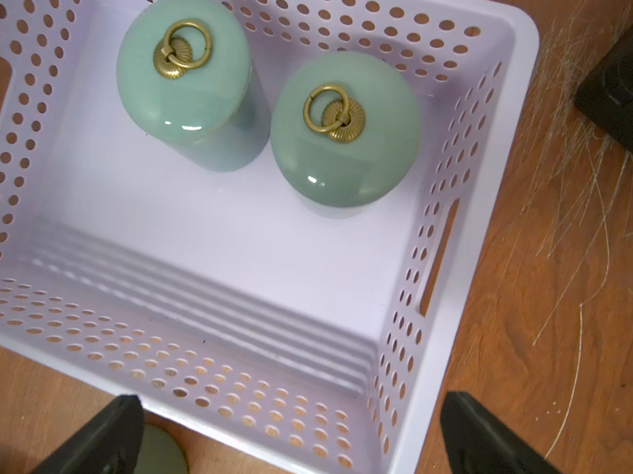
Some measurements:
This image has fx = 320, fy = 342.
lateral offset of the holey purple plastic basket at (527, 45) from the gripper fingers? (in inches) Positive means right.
4.6
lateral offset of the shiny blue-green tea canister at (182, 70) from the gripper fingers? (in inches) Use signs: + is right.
-2.4
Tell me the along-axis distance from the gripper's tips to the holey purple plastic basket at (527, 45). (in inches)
4.8
